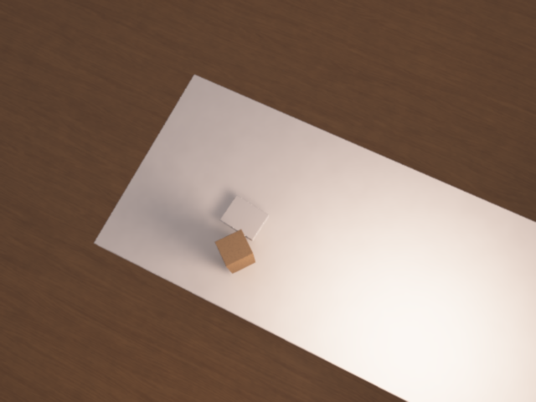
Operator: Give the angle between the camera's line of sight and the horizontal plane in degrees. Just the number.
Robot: 75
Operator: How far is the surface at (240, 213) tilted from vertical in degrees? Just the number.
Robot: 90
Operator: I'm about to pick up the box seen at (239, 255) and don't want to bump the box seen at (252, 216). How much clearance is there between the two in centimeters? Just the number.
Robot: 0.8
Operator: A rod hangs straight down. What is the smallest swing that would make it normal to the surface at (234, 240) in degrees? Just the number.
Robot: 0
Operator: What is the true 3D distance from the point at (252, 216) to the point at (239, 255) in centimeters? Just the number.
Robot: 16.8
